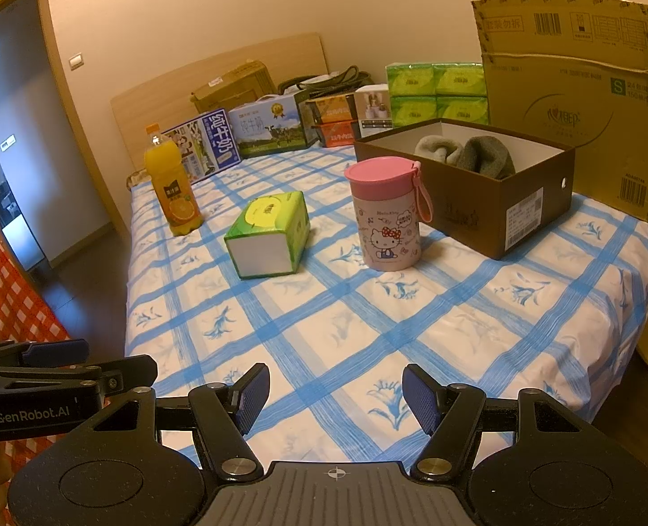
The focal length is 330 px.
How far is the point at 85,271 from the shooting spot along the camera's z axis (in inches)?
88.66

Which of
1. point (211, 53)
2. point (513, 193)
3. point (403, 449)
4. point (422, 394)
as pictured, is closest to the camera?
point (422, 394)

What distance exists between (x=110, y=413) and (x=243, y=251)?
43.5 cm

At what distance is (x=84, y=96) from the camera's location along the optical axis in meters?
1.381

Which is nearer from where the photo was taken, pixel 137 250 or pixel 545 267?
pixel 545 267

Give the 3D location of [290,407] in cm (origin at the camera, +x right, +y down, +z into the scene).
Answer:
(-3.5, 14.4, 31.3)

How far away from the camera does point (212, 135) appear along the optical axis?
1.106 meters

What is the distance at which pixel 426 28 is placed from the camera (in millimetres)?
1194

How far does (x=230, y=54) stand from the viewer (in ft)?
5.441

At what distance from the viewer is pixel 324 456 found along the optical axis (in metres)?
0.258

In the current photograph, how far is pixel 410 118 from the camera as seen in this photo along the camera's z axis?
0.800 metres

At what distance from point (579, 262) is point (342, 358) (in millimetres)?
360

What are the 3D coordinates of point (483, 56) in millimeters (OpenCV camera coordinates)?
(341, -462, 568)

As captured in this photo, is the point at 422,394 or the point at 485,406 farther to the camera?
the point at 422,394

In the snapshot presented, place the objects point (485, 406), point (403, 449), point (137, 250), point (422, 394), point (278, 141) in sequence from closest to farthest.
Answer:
point (485, 406) → point (422, 394) → point (403, 449) → point (137, 250) → point (278, 141)

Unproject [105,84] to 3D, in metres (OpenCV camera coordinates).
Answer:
(-1.258, -1.055, 1.422)

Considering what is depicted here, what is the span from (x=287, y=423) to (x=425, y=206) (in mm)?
318

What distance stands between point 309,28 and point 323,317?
2.153 meters

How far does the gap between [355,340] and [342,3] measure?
6.477ft

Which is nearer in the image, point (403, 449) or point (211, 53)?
point (403, 449)

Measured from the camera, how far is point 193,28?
1.520 m

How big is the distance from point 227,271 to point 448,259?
35.8 centimetres

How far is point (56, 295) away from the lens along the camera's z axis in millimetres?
2090
